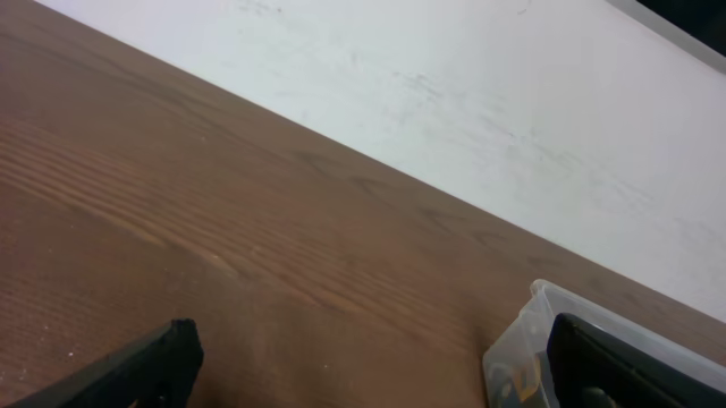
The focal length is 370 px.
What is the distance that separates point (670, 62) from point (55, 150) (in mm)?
776

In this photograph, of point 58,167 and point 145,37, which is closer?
point 58,167

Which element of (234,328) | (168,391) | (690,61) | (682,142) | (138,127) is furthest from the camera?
(682,142)

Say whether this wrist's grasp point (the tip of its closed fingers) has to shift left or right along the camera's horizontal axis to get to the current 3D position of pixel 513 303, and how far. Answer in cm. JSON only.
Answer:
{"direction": "right", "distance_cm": 18.8}

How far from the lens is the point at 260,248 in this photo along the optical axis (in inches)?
13.53

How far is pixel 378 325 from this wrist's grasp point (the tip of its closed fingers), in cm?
25.2

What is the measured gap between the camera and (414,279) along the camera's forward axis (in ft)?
1.35

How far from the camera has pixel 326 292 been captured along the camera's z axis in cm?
33.8

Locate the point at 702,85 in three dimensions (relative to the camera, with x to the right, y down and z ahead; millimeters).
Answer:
(508, -181, 551)

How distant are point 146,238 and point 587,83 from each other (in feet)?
2.01

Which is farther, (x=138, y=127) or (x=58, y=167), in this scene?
(x=138, y=127)

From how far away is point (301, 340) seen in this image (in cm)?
28.6

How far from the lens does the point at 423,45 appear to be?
0.54 metres

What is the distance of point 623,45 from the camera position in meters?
0.53

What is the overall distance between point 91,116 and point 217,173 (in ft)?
0.47

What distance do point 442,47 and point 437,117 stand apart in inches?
4.13

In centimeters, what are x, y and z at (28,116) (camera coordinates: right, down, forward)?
(-31.9, -8.4, 34.5)

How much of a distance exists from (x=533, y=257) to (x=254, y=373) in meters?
0.50

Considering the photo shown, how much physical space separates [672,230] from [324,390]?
72.6 centimetres

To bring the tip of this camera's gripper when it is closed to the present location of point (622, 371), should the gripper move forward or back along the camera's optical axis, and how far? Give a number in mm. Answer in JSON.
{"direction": "back", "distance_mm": 27}

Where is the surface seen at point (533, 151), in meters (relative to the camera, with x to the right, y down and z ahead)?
(0.279, -0.090, 0.610)

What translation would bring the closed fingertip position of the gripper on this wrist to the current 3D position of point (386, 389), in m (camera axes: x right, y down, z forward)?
(0.017, 0.110, 0.190)

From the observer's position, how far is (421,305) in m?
0.38

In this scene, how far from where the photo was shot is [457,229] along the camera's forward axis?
560 mm

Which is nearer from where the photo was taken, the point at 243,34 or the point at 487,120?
the point at 243,34

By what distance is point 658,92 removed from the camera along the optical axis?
55.8cm

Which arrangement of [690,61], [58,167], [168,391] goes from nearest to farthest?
[168,391] → [58,167] → [690,61]
